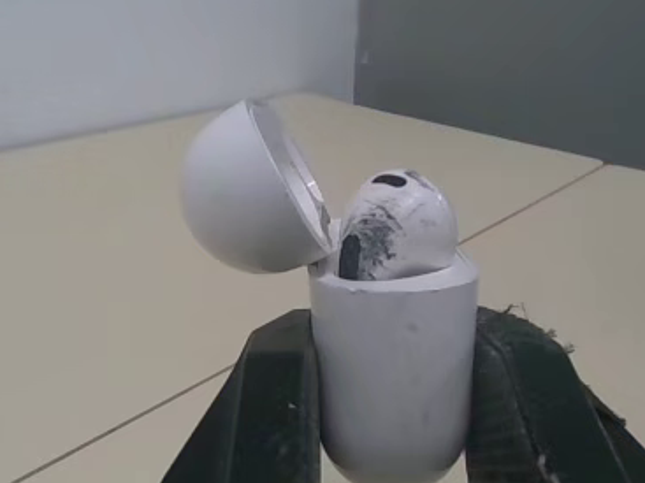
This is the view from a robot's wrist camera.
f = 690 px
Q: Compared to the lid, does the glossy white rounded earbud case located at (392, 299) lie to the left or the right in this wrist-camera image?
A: right
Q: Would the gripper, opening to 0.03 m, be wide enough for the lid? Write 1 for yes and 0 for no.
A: 1
